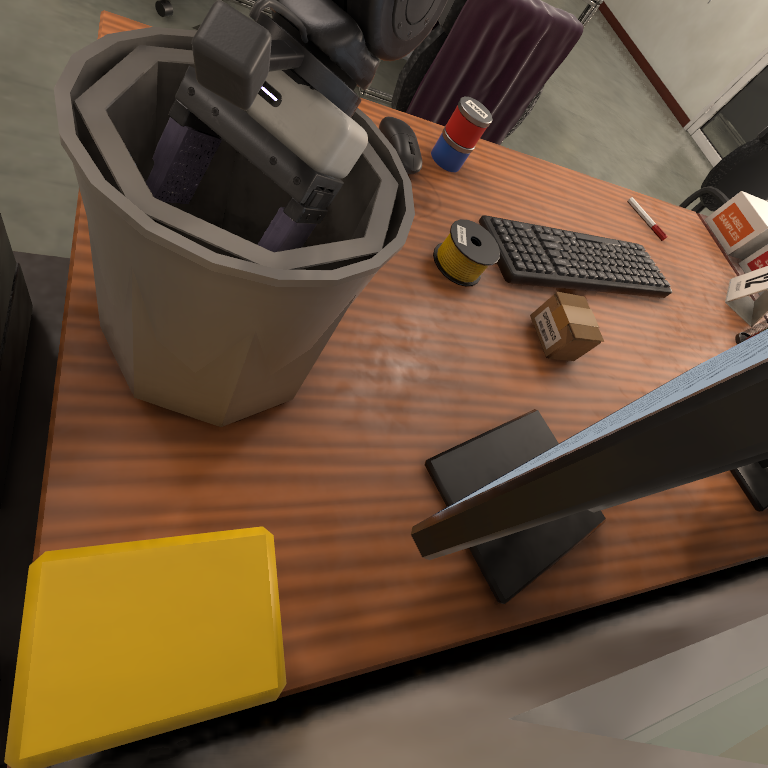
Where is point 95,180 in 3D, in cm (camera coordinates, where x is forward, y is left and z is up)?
(22.3, 14.0, 9.9)

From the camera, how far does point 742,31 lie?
4.09m

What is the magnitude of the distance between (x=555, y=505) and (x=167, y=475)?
31.7cm

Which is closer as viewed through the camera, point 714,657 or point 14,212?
point 714,657

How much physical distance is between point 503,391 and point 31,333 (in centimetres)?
56.5

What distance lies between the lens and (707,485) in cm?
70.0

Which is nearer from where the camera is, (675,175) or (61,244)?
(61,244)

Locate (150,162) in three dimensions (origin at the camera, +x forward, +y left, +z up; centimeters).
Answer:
(34.2, 17.4, 16.5)

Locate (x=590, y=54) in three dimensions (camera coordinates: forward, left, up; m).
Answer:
(4.341, -1.953, 3.116)

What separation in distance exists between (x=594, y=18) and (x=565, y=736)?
269.60 inches

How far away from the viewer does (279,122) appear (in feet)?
0.85

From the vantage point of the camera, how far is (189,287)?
10.14 inches

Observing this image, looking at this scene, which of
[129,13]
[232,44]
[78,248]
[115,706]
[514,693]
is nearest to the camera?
[232,44]

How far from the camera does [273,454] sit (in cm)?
43.4

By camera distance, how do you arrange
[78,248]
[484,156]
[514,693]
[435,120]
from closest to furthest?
[514,693] < [78,248] < [484,156] < [435,120]

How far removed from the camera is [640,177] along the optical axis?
3.36 metres

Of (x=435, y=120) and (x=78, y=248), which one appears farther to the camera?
(x=435, y=120)

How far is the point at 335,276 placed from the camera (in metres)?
0.26

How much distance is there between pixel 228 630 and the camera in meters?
0.24

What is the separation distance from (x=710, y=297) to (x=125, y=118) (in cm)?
117.1

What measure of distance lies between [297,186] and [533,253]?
582 millimetres

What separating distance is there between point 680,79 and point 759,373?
6063 mm

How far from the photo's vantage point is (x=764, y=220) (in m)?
1.15
